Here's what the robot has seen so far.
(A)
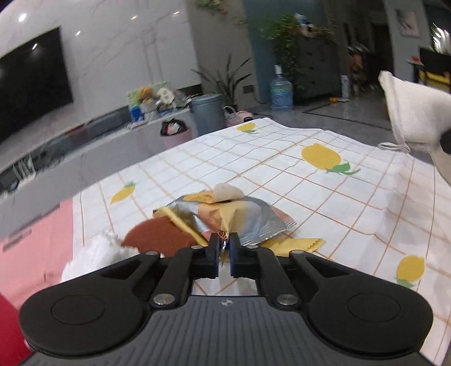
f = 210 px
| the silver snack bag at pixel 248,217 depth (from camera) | 167 mm |
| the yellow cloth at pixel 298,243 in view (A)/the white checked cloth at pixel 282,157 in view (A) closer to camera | The yellow cloth |
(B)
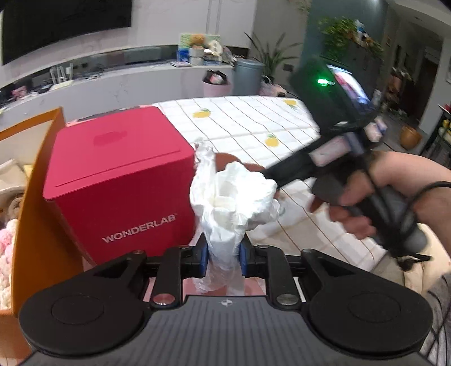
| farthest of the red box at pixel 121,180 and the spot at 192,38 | The spot at 192,38 |
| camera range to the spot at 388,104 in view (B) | 3191 mm |
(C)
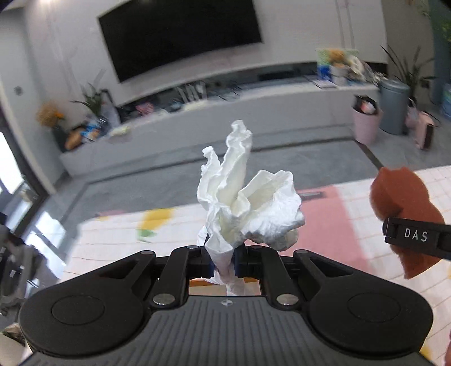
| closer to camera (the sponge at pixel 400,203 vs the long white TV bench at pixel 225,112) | The sponge |
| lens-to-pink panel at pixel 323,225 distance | 368 mm |
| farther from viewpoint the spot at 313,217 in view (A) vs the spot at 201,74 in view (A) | The spot at 201,74 in view (A) |
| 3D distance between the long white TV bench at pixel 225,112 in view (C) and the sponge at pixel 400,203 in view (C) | 1419 mm |
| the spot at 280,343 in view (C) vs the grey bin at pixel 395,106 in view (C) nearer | The spot at 280,343 in view (C) |
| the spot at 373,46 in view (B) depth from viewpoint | 2081 mm |
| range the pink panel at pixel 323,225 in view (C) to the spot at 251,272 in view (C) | 326 mm |
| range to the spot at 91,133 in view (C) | 1637 mm |
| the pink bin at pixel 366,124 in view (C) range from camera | 1081 mm |
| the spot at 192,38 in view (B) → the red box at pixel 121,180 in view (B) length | 1870 mm |
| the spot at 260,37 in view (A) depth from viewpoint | 1978 mm |
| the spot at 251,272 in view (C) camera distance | 94 mm |
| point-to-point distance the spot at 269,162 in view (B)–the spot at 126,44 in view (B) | 1696 mm |
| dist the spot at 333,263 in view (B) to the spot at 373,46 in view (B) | 3688 mm |
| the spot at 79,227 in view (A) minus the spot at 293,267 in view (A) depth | 182 mm |
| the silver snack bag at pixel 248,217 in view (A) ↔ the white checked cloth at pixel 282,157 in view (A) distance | 202 mm |
